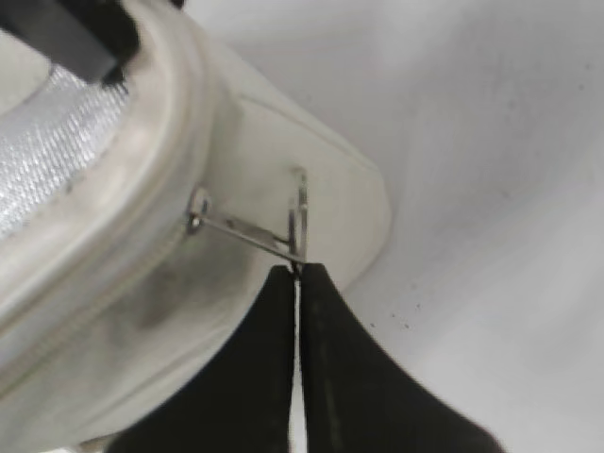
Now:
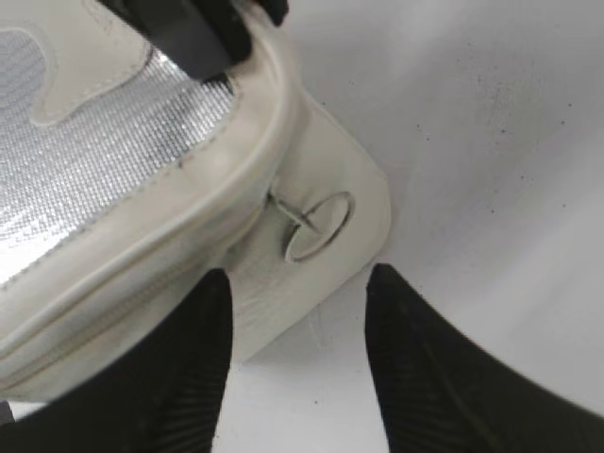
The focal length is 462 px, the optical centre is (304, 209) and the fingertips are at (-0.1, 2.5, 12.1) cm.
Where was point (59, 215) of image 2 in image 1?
out of view
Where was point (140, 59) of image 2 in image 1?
[44, 69]
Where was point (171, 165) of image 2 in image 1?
[61, 190]
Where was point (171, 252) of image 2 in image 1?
[55, 303]
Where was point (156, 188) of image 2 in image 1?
[42, 219]
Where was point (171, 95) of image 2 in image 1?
[70, 106]
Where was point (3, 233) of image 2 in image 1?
out of view
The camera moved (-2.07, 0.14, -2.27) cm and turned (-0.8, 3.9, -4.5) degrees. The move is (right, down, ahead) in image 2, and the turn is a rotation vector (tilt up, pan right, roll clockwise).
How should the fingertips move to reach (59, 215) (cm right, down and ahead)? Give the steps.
In image 1: out of view, so can't triangulate
Depth by eye ≈ 11.5 cm
Right of the camera = (x − centre x) × depth ÷ focal length = (59 − 304) × 11.5 ÷ 462 = -6.1 cm
Down from the camera = (y − centre y) × depth ÷ focal length = (215 − 209) × 11.5 ÷ 462 = 0.1 cm
Offset = (right, down, depth) − fingertips = (-6.1, 0.1, 11.5) − (-0.1, 2.5, 12.1) = (-6.0, -2.4, -0.6) cm
If I closed now, would that point be between the fingertips? no
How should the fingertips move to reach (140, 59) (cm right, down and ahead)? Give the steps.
In image 1: (44, 69)
Lens distortion: small
Without the rotation = (44, 69) rotated by (0.8, -3.9, 4.5) degrees = (12, 34)
Parallax in x = 12 − 140 = -128 px
Pixels from centre = 12 − 304 = -292 px
Depth = (focal length × move right − pixels from centre × move ahead) ÷ parallax = (462 × (-2.07) − (-292) × (-2.27)) ÷ (-128) = (-956.34 − 662.84) ÷ (-128) = -1619.18 ÷ (-128) = 12.6 cm
Right of the camera = (x − centre x) × depth ÷ focal length = (140 − 304) × 12.6 ÷ 462 = -4.5 cm
Down from the camera = (y − centre y) × depth ÷ focal length = (59 − 209) × 12.6 ÷ 462 = -4.1 cm
Offset = (right, down, depth) − fingertips = (-4.5, -4.1, 12.6) − (-0.1, 2.5, 12.1) = (-4.4, -6.6, 0.5) cm
If I closed now, would that point be between the fingertips? no
